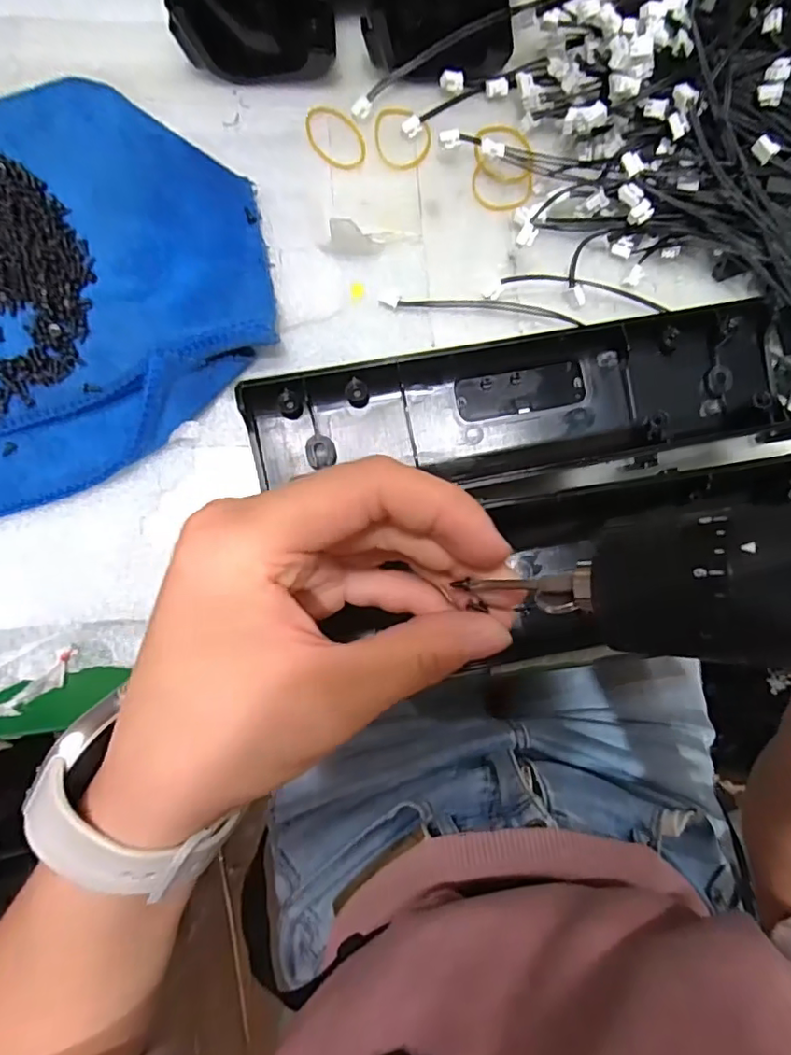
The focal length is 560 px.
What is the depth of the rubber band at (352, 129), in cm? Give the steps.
Edges: (308, 109), (361, 166)
Physical size ≈ 3.7 cm
Apparent size = sqrt((361 - 308)^2 + (166 - 109)^2) = 78 px
Distance from the camera = focal length * physical size / apparent size = 560 * 3.7 / 78 = 26.6 cm
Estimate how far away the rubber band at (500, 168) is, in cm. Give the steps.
Edges: (503, 124), (503, 183)
Physical size ≈ 3.0 cm
Apparent size = 183 - 124 = 59 px
Distance from the camera = focal length * physical size / apparent size = 560 * 3.0 / 59 = 28.5 cm
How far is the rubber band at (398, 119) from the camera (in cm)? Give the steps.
Edges: (402, 107), (402, 171)
Physical size ≈ 3.1 cm
Apparent size = 171 - 107 = 64 px
Distance from the camera = focal length * physical size / apparent size = 560 * 3.1 / 64 = 27.1 cm
